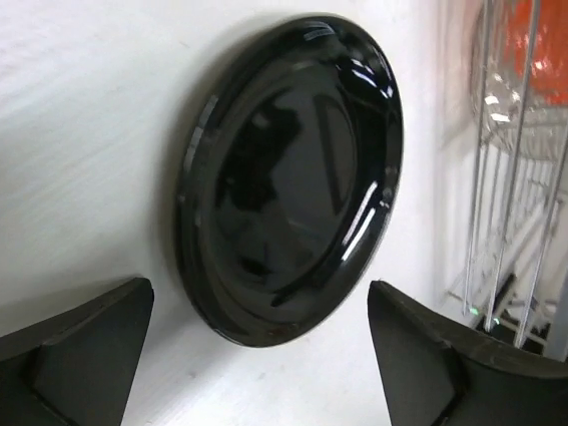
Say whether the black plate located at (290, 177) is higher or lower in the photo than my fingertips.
Higher.
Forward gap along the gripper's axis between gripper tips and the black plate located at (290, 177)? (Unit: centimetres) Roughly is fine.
Roughly 6 centimetres.
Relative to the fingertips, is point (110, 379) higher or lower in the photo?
Lower.
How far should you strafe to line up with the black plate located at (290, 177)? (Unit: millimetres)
Right by 13 millimetres.
